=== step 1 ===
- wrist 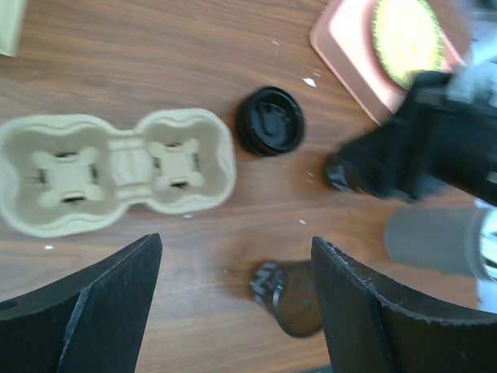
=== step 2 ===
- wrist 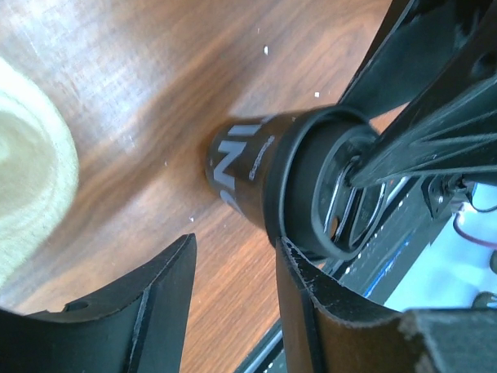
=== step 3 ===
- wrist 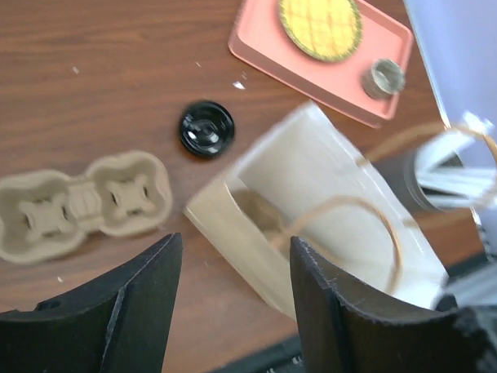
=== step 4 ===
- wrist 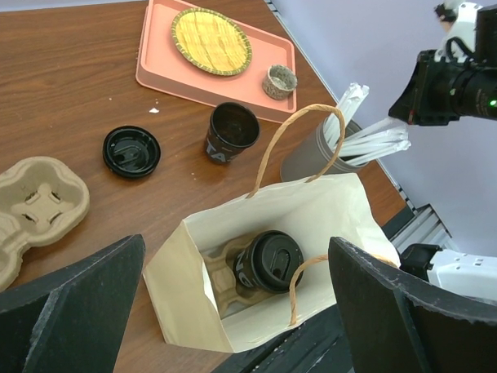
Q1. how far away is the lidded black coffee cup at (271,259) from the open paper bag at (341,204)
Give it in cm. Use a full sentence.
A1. The estimated distance from the lidded black coffee cup at (271,259) to the open paper bag at (341,204) is 12.2 centimeters.

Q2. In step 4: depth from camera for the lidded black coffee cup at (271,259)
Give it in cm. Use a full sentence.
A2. The range from the camera to the lidded black coffee cup at (271,259) is 43.1 centimeters.

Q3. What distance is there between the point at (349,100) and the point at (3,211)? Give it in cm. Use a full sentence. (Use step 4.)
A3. A string stretched from the point at (349,100) to the point at (3,211) would measure 52.5 centimeters.

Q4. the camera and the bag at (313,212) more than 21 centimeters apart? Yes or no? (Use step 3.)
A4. Yes

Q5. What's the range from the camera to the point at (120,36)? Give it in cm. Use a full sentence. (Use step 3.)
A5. The distance between the lens and the point at (120,36) is 51.7 centimeters.

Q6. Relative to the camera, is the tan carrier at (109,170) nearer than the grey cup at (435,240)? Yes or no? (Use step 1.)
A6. Yes

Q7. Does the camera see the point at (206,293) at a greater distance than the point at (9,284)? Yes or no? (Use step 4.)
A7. No

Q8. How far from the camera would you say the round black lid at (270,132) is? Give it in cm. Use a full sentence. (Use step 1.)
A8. In camera coordinates, the round black lid at (270,132) has a depth of 42.7 centimeters.

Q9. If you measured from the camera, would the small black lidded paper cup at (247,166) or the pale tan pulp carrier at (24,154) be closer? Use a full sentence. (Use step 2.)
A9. Of the small black lidded paper cup at (247,166) and the pale tan pulp carrier at (24,154), the one in front from the camera's view is the pale tan pulp carrier.

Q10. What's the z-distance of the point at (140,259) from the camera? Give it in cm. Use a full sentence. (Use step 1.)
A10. The z-distance from the camera to the point at (140,259) is 12.1 centimeters.

